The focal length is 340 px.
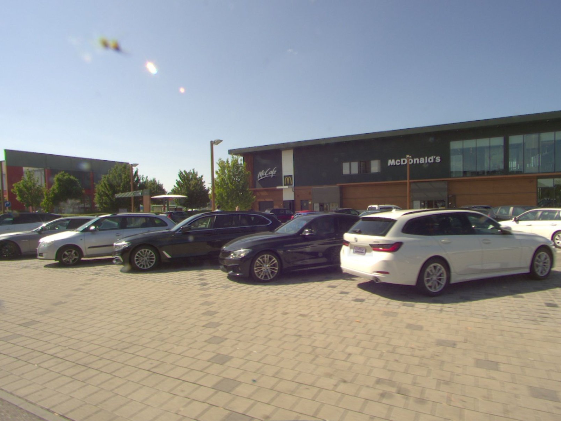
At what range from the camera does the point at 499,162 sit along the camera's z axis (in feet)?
117

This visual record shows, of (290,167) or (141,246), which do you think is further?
(290,167)

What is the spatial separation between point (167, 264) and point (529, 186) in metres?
35.1

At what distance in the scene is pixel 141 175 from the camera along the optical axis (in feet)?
124

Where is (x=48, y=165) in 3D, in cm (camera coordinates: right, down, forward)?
(-4305, -796, 6636)

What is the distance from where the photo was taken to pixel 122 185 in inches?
1416

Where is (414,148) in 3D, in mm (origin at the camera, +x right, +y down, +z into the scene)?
(14759, -6490, 37241)

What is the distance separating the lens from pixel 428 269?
5602 millimetres

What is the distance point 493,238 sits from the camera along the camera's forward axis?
20.5 feet

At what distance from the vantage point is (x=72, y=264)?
415 inches

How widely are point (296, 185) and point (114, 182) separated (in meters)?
20.8

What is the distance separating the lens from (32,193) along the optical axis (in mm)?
56190

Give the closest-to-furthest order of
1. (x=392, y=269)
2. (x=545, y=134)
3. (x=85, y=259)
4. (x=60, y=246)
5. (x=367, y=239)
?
1. (x=392, y=269)
2. (x=367, y=239)
3. (x=60, y=246)
4. (x=85, y=259)
5. (x=545, y=134)

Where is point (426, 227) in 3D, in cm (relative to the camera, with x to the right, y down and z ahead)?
(261, 30, 601)

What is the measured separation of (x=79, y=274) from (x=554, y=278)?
11.0 m

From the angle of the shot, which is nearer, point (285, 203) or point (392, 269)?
point (392, 269)

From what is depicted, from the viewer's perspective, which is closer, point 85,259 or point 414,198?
point 85,259

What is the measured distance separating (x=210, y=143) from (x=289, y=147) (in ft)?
70.0

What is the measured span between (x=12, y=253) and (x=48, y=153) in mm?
64481

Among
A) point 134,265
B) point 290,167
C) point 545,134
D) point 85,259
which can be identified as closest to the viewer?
point 134,265

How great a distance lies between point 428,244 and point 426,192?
107 feet

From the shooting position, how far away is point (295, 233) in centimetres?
779

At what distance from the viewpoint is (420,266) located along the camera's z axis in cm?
555
